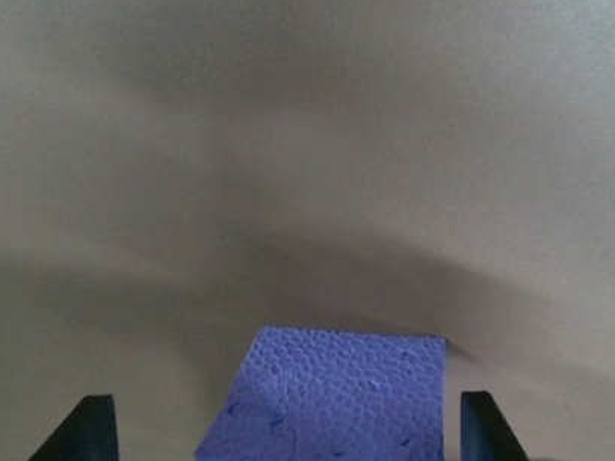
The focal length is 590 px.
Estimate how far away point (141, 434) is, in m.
0.22
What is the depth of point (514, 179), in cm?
15.7
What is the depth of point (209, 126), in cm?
16.8
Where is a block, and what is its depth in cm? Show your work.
Location: (319, 455)
Endpoints: (204, 438), (442, 441)
Apparent size = √((442 - 204)² + (441 - 438)²) = 238 px
True size ≈ 5.8 cm
Distance from the camera = focal length · true size / apparent size = 590 · 5.8 / 238 = 14.4 cm
